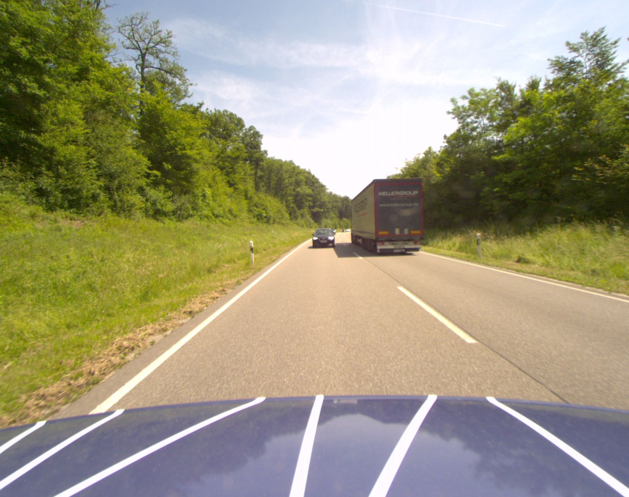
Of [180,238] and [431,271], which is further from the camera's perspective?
[180,238]

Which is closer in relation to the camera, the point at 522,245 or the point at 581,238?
the point at 581,238

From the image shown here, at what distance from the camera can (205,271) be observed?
12.2m

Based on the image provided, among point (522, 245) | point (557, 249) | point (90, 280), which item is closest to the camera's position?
point (90, 280)

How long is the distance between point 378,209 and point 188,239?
1064 cm

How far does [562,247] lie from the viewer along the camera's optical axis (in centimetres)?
1380

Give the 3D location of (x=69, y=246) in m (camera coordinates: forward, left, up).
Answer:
(11.06, 8.01, 0.09)

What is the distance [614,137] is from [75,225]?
27606mm

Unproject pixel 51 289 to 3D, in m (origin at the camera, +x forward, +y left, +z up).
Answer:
(7.72, 5.95, -0.90)

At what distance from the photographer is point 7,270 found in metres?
8.03

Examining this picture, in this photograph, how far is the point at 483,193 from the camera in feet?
82.0

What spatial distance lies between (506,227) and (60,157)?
2452 centimetres

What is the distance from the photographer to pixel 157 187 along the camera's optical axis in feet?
72.8

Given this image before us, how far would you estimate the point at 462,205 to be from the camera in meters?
31.6

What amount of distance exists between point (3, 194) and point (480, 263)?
18.4 metres

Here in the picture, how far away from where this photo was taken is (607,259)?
36.2 ft

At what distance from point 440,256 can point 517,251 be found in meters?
3.67

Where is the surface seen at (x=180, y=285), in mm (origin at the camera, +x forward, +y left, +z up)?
(10020, 3962, -1067)

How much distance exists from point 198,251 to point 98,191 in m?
5.68

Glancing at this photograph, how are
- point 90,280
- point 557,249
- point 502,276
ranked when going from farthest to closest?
point 557,249
point 502,276
point 90,280

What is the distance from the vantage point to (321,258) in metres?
18.0

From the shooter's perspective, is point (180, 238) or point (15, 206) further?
point (180, 238)

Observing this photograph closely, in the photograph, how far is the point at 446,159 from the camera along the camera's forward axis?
32.6m
